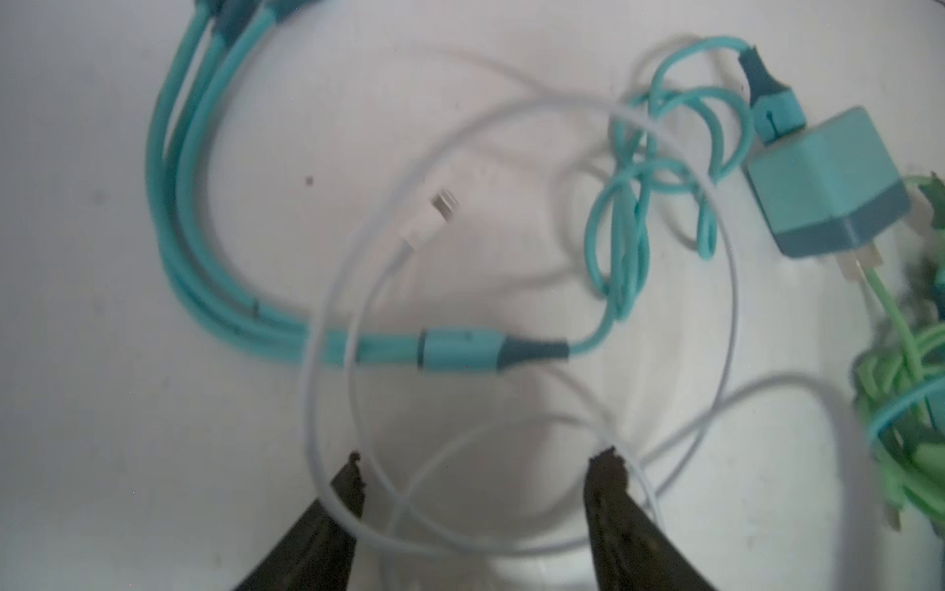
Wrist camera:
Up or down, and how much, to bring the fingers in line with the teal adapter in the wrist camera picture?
Up by 6.5 cm.
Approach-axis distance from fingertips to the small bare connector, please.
~5.4 cm.
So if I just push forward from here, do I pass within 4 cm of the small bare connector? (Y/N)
N.
